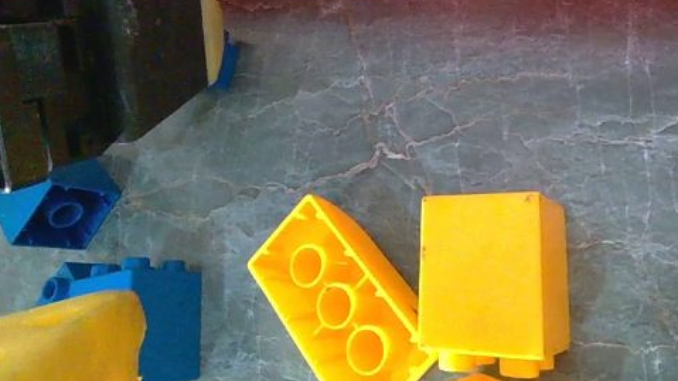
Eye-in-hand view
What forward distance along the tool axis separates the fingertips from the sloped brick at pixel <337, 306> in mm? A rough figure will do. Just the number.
53

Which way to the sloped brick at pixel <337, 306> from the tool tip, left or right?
left

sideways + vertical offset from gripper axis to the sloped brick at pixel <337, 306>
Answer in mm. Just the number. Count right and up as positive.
(-25, -52)

